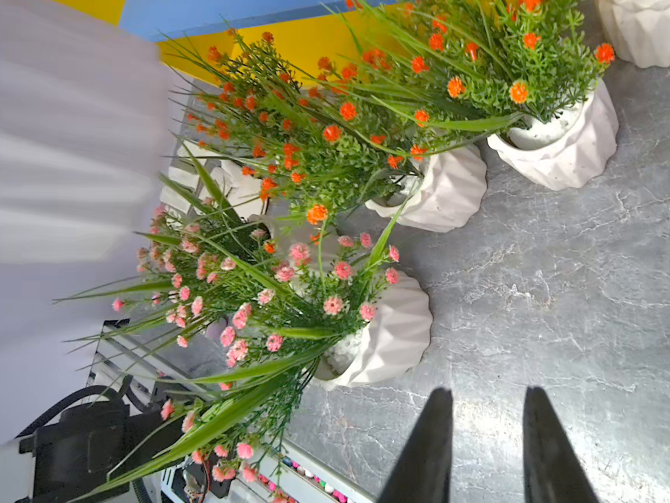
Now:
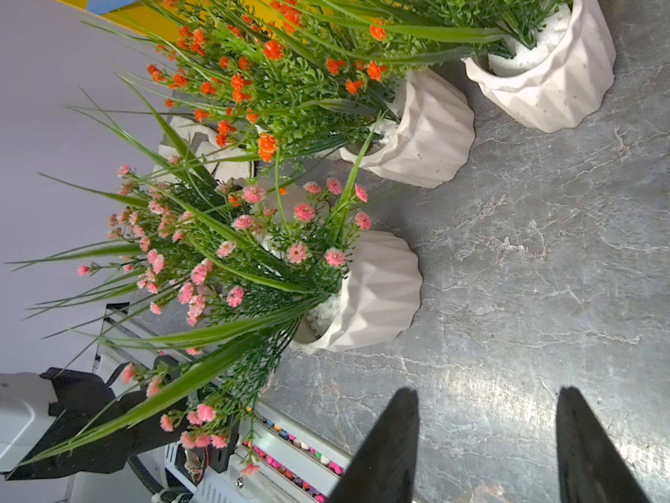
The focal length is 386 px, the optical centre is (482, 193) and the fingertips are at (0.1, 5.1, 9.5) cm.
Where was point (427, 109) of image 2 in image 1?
[447, 167]
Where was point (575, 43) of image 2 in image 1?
[586, 125]
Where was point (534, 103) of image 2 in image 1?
[547, 172]
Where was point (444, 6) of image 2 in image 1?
[481, 103]
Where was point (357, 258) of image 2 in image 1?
[379, 303]
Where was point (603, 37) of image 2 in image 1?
[610, 116]
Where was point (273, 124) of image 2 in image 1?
[321, 192]
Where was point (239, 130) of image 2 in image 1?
[280, 186]
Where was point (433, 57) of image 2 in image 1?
[466, 142]
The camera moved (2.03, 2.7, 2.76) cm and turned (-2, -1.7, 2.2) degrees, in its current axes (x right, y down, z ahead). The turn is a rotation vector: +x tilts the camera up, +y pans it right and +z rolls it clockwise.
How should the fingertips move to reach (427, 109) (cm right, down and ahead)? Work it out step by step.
In image 1: (447, 167)
Lens distortion: small, but non-square pixels can throw off triangulation
Depth ≈ 27.7 cm
Right of the camera ≈ -3.9 cm
Down from the camera ≈ -5.6 cm
Offset = (right, down, depth) − fingertips = (-3.9, -5.6, 27.7) − (0.1, 5.1, 9.5) = (-4.0, -10.7, 18.2) cm
Is that point where the fingertips would close? no
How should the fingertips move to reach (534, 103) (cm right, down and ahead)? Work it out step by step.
In image 1: (547, 172)
Lens distortion: small, but non-square pixels can throw off triangulation
Depth ≈ 24.2 cm
Right of the camera ≈ 3.3 cm
Down from the camera ≈ -5.3 cm
Offset = (right, down, depth) − fingertips = (3.3, -5.3, 24.2) − (0.1, 5.1, 9.5) = (3.2, -10.4, 14.7) cm
Is that point where the fingertips would close? no
